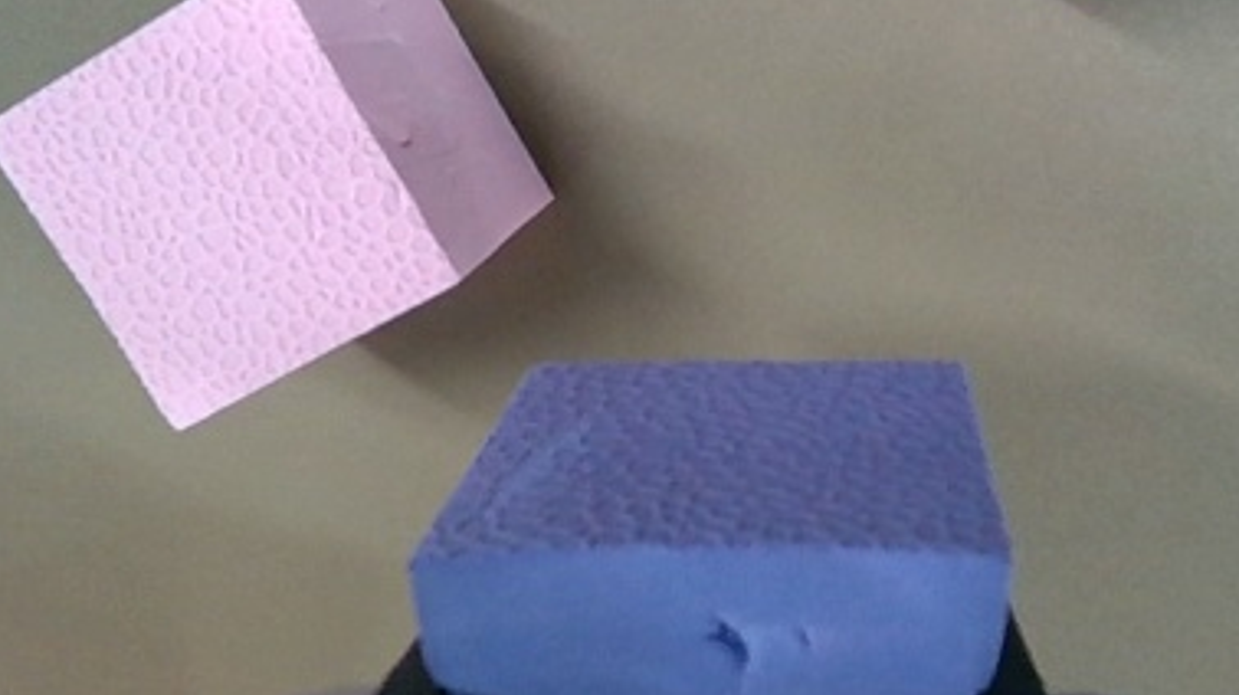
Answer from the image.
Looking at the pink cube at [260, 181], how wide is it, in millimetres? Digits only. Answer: 81
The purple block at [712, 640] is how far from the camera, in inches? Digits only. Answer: 4.8
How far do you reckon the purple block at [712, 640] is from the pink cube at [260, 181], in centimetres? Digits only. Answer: 12.4
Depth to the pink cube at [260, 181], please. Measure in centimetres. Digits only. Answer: 20.6
